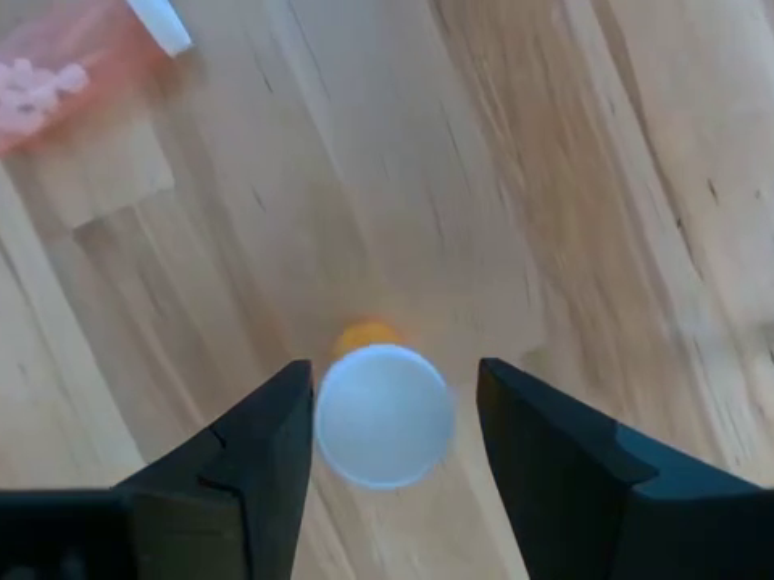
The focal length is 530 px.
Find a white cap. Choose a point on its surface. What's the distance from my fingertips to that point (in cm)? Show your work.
Where the fingertips would meet: at (405, 381), depth ≈ 10.9 cm
White cap: at (382, 414), depth ≈ 9.5 cm
Forward = object depth - fingertip depth = 9.5 - 10.9 = -1.4 cm
Right of the fingertips ≈ -0.5 cm
Down from the fingertips ≈ 0.4 cm
Distance = √(forward² + right² + down²) = √((-1.4)² + (-0.5)² + 0.4²) = 1.5 cm
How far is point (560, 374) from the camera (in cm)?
16.0
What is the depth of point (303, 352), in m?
0.157
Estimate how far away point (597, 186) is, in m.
0.156
